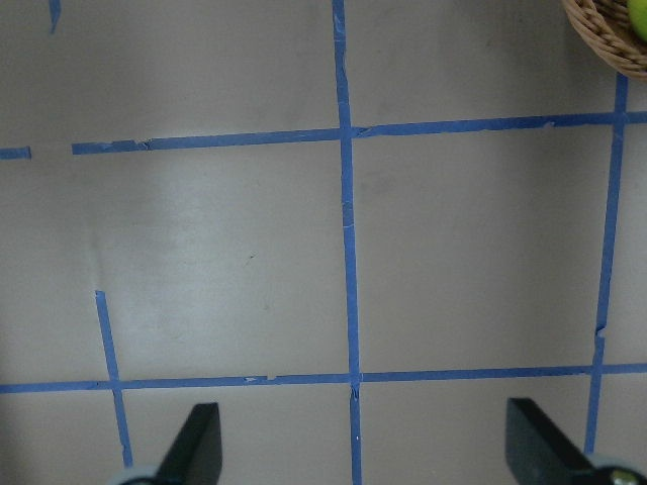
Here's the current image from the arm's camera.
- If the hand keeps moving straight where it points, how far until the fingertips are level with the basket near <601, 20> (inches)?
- Approx. 7.0 in.
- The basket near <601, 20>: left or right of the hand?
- Right for the basket near <601, 20>.
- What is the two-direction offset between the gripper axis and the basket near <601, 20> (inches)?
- The gripper should go 7.0 in to the right and 7.7 in up.
